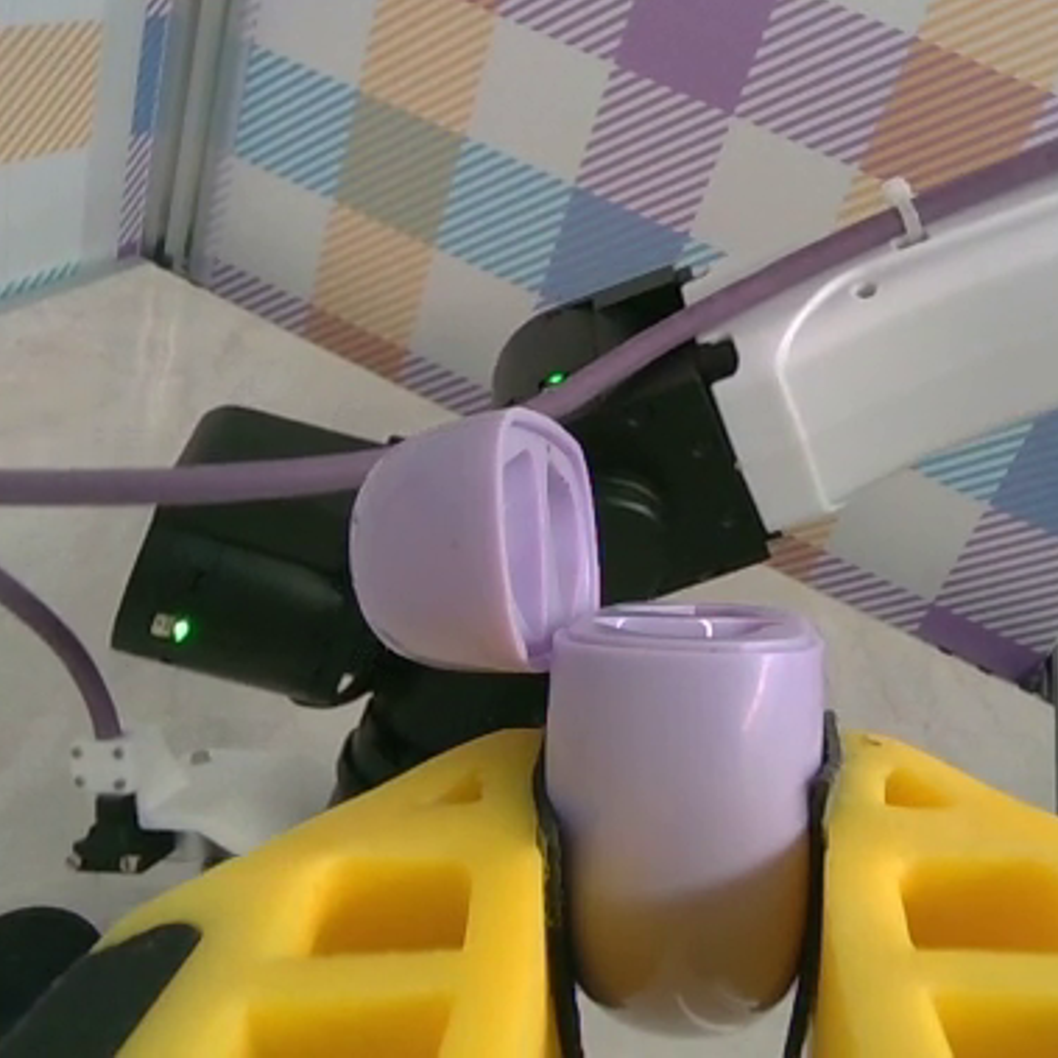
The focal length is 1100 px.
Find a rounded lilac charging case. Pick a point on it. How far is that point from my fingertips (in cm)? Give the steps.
Where the fingertips would meet: at (688, 806), depth ≈ 9.3 cm
Rounded lilac charging case: at (685, 716), depth ≈ 7.1 cm
Forward = object depth − fingertip depth = 7.1 − 9.3 = -2.2 cm
Right of the fingertips ≈ 0.0 cm
Down from the fingertips ≈ -1.4 cm
Straight-line distance = √(forward² + right² + down²) = √((-2.2)² + 0.0² + (-1.4)²) = 2.6 cm
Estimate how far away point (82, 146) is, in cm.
74.3
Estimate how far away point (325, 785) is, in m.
0.366
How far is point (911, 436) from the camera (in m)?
0.272
